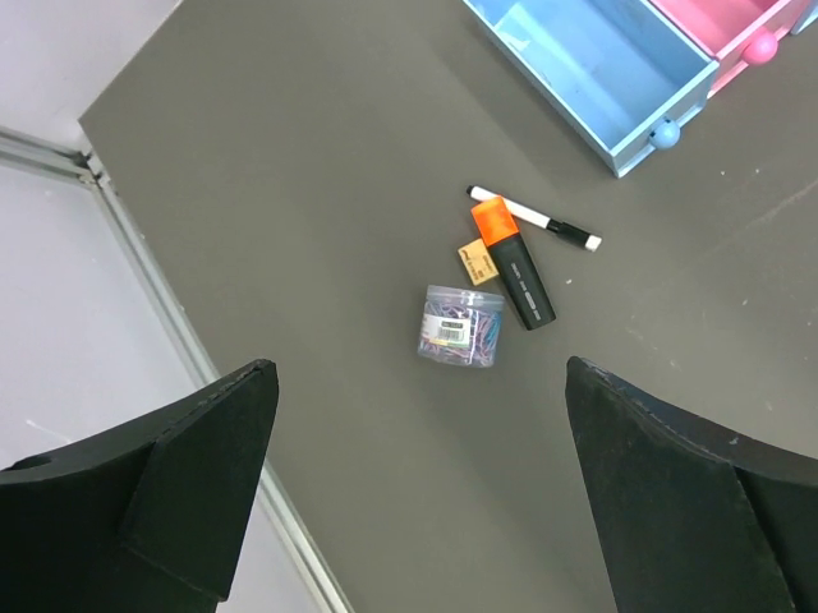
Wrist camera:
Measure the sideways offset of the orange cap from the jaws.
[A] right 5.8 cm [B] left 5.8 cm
A
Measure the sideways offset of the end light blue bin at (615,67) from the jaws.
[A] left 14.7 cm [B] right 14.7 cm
B
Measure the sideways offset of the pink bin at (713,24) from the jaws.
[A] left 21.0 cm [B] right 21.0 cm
B
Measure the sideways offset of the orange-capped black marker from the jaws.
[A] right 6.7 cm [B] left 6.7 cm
A
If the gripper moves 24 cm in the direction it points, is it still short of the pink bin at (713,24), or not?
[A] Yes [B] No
A
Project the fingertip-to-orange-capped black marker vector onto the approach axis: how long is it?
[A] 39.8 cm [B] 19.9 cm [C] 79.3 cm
B
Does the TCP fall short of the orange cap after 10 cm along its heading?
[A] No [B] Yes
B
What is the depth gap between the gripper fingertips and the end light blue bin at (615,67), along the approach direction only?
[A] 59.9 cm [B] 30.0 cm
B
